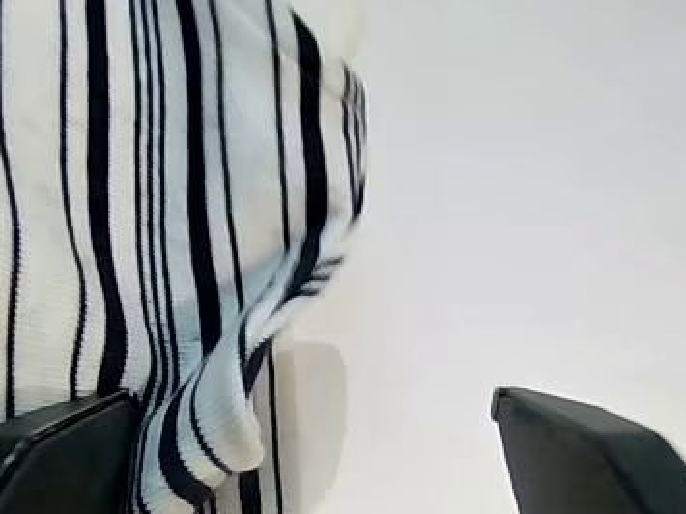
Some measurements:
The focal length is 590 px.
Pixel column 358, row 362 appears at a camera distance of 139 millimeters.
Pixel column 627, row 451 appears at a camera distance of 66 millimeters.
Pixel column 147, row 228 appears at a camera distance of 113 millimeters.
Pixel column 99, row 383 appears at a camera distance of 95 millimeters.
Pixel column 530, row 489 appears at a camera distance of 86 millimeters.
Pixel column 219, row 41 appears at a camera distance of 138 millimeters.
Pixel column 10, row 400 lies at a distance from pixel column 530, row 489 of about 81 millimeters.
